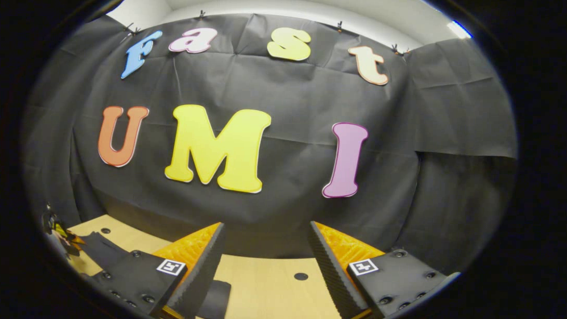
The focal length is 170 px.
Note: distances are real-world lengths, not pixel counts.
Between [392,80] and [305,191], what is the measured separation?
1036mm

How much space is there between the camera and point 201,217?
2.218ft

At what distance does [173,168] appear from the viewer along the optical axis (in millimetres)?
667

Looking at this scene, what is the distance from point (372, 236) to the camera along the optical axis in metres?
0.829

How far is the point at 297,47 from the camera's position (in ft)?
2.734

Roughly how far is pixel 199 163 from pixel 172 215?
0.342 meters

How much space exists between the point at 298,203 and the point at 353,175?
31.0 centimetres

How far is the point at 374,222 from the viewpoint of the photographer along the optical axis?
82.4 cm

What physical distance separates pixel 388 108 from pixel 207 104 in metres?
1.013

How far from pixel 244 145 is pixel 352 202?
628 mm

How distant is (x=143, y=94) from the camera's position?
0.669 meters

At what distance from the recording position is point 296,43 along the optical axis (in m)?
0.834

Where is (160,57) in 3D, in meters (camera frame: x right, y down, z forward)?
(-0.835, -0.817, 0.710)

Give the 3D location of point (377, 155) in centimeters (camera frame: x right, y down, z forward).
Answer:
(51.8, -2.5, 81.7)

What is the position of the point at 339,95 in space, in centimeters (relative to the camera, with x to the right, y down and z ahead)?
(31.4, -39.2, 82.9)

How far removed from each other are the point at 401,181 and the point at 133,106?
1.720 meters

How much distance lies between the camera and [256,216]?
0.716 metres

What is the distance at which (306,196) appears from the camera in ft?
2.479
